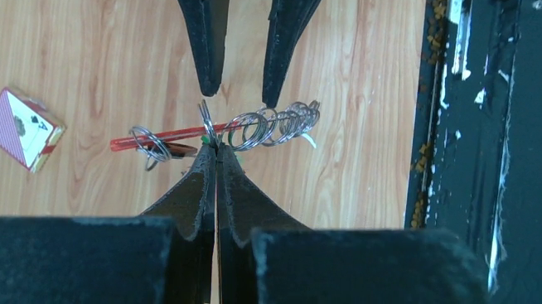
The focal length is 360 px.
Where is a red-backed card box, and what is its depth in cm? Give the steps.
Position in the image: (24, 129)
Edge pixels: (5, 150), (40, 103)
Size in pixels = sqrt((40 - 5)**2 + (150 - 103)**2) = 59 px
Physical size ~ 7.0 cm
Distance = focal length * physical size / size in pixels = 360 * 7.0 / 59 = 42.7 cm
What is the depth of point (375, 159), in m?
0.379
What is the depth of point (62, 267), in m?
0.031
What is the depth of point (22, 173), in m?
0.453
